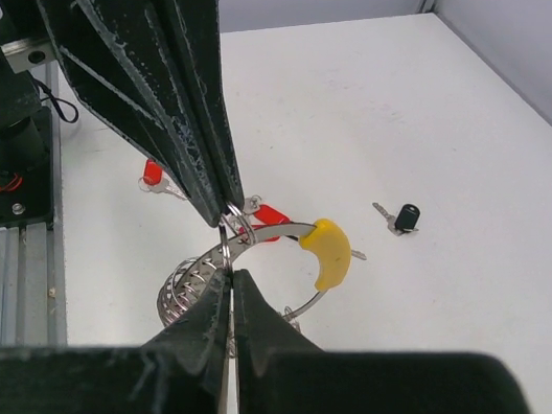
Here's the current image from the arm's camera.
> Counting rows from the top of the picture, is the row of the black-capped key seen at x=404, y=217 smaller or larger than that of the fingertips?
Smaller
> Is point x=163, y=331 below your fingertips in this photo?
Yes
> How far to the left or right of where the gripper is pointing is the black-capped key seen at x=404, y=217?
Right by 20.0 cm
